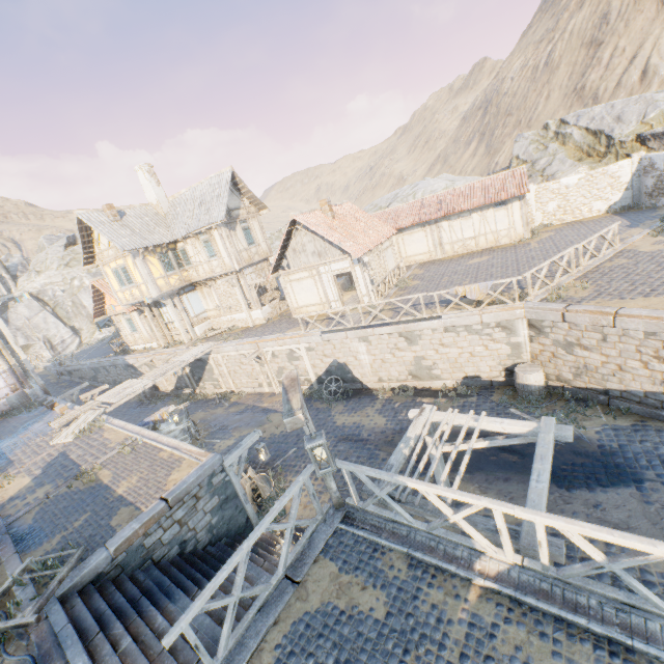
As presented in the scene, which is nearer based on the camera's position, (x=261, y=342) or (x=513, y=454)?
(x=513, y=454)

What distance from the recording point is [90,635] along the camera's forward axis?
580 centimetres

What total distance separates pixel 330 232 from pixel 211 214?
8.12 meters

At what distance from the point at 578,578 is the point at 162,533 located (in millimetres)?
8622

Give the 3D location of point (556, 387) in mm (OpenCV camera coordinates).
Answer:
(8483, 2096, 12539)

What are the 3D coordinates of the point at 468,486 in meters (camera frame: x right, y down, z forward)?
(4.09, 4.62, 9.95)

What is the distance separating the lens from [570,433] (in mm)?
6852

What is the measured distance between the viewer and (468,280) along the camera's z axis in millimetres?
17812

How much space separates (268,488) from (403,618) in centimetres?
796

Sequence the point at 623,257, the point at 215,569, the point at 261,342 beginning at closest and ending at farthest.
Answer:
the point at 215,569 → the point at 623,257 → the point at 261,342

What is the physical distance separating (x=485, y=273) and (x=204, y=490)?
16680 millimetres

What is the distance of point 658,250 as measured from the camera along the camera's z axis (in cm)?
1367

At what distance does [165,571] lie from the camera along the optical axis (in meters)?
7.93

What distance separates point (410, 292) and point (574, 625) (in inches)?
646

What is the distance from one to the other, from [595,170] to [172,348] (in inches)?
1219

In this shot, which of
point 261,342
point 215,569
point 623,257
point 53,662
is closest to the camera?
point 53,662

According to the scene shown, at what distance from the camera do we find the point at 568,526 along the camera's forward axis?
384 cm

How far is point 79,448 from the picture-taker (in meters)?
12.9

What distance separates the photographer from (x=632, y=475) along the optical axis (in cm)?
874

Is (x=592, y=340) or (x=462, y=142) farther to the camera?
(x=462, y=142)

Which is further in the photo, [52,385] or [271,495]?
[52,385]

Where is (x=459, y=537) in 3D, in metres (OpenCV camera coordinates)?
(1.93, 3.13, 5.05)

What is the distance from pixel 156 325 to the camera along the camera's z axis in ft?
80.4
